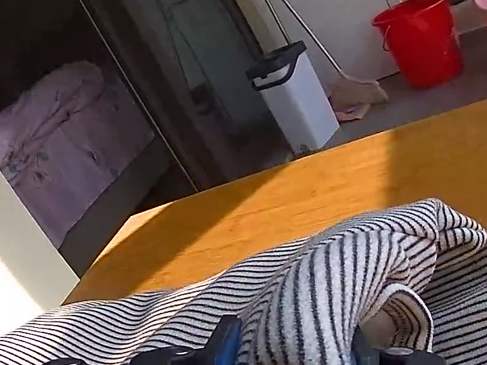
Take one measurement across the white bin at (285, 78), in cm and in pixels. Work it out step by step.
Actual span ≈ 23.2 cm
Opposite edges: (270, 111), (322, 89)
Span in the image = √((322 − 270)² + (111 − 89)²) = 56 px
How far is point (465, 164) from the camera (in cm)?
36.9
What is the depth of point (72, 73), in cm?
197.8
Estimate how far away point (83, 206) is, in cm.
187.8
